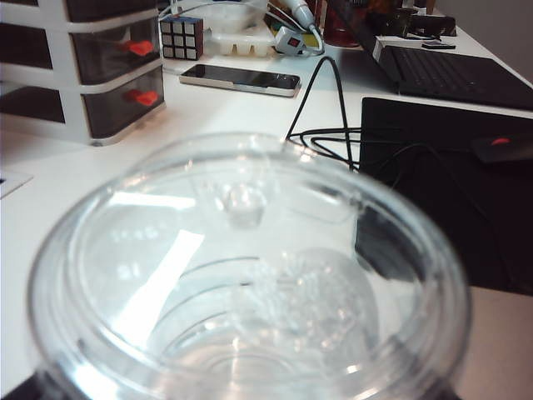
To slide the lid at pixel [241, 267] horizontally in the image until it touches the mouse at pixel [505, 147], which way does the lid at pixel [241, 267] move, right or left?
right
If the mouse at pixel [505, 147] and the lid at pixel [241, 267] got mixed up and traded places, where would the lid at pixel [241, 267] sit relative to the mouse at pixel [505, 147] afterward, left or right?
right
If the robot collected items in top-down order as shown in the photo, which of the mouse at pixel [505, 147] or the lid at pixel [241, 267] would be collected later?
the lid
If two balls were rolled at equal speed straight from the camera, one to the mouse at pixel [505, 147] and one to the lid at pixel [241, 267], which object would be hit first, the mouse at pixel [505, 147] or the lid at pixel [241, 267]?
the lid
